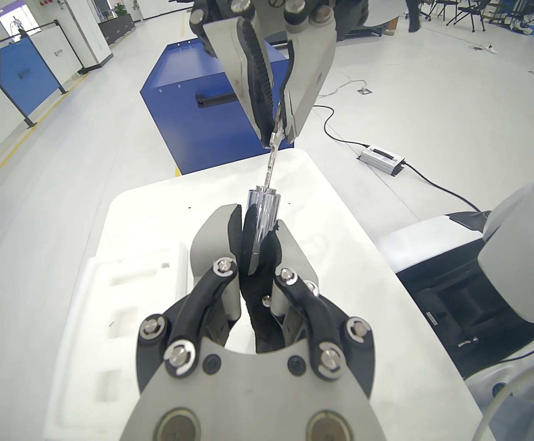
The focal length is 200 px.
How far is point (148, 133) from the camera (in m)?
2.07
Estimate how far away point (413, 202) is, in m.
1.17
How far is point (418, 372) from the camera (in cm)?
26.2
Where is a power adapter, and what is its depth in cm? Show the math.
Location: (386, 161)
Edge pixels: (362, 151), (402, 168)
Apparent size = sqrt((402 - 362)^2 + (168 - 151)^2) = 43 px
Physical size ≈ 28.4 cm
Depth = focal length * physical size / apparent size = 200 * 28.4 / 43 = 132.1 cm
